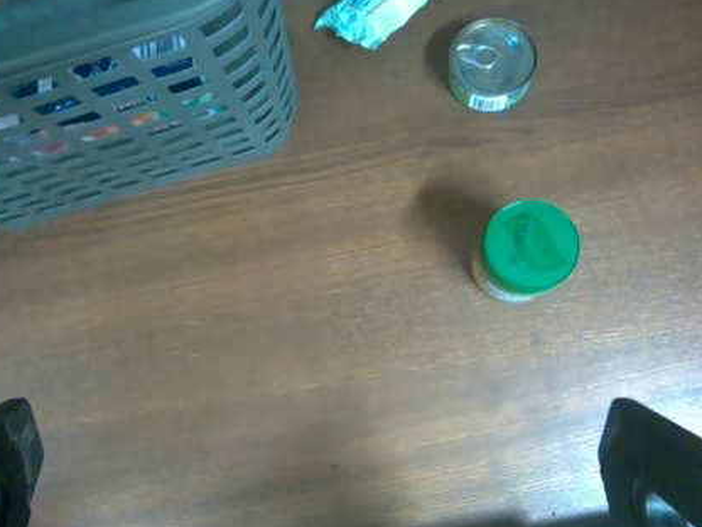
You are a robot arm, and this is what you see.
### Which side should the gripper move toward to decrease its distance from the green-lidded jar at [527, 252]?
1: right
2: left
1

### Assuming the basket at [41, 68] stays put, should the green-lidded jar at [527, 252] be carried down or up in the picture to reach it?
1: up
2: down
1

### The basket at [41, 68] is fixed in place; which horizontal direction should the green-lidded jar at [527, 252] be shifted to reach it?
1: left
2: right
1

### If the basket at [41, 68] is the reference, is the green-lidded jar at [527, 252] farther from the camera or closer?
1: closer
2: farther
2

